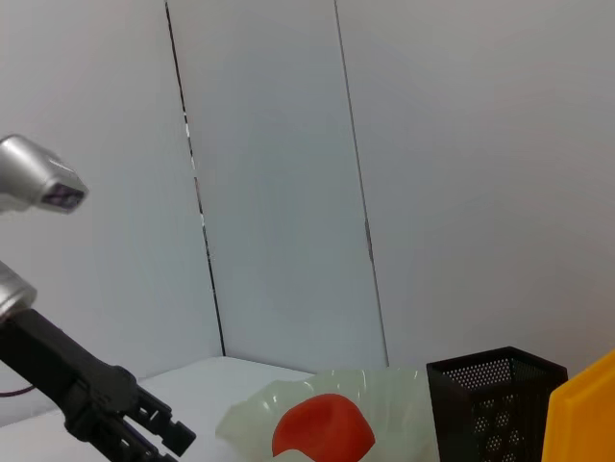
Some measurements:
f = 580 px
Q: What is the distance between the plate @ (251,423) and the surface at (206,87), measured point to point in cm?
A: 56.8 centimeters
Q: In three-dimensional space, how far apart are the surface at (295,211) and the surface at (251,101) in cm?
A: 17.6 centimeters
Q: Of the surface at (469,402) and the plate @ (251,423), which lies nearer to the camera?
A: The surface at (469,402)
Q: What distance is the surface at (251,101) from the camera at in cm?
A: 84.1 centimeters
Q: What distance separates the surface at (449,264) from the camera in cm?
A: 61.8 centimeters
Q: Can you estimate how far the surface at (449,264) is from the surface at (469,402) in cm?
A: 26.6 centimeters
